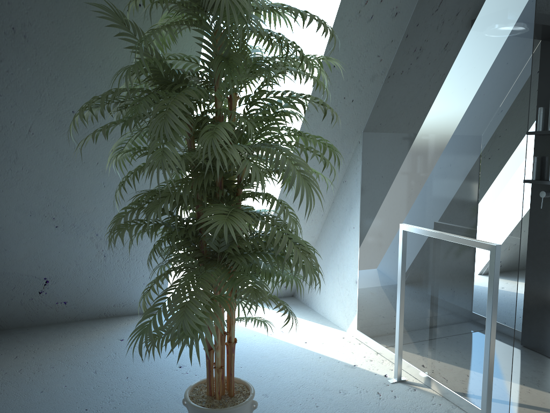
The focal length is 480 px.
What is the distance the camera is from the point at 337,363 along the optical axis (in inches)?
110

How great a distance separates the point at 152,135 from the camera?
150 centimetres

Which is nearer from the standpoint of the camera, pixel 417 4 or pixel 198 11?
pixel 198 11

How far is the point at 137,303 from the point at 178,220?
199 centimetres

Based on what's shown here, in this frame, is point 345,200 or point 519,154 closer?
point 519,154

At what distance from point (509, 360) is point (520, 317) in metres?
1.29

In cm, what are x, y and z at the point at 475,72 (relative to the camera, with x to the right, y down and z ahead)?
(91, -61, 216)

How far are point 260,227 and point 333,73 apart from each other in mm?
1401

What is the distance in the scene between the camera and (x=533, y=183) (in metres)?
2.89

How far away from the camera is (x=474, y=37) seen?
7.09ft

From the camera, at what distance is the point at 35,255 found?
2.92 metres

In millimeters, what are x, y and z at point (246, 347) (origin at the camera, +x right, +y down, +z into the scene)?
(-182, 894, 3021)

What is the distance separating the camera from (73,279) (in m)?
3.17

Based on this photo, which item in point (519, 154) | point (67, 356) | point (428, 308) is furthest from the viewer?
point (67, 356)

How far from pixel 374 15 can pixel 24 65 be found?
1725 millimetres

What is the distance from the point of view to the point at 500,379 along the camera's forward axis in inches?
82.4

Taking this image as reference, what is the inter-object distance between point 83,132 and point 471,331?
7.05 feet

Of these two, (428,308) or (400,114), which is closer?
(428,308)

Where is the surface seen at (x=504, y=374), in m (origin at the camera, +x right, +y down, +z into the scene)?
(1.00, 0.73, 2.07)

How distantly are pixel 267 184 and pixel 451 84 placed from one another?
4.90 feet

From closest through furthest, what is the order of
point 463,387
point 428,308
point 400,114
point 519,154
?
point 519,154 → point 463,387 → point 428,308 → point 400,114

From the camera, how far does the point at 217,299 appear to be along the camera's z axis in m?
1.57

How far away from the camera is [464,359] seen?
7.49 ft
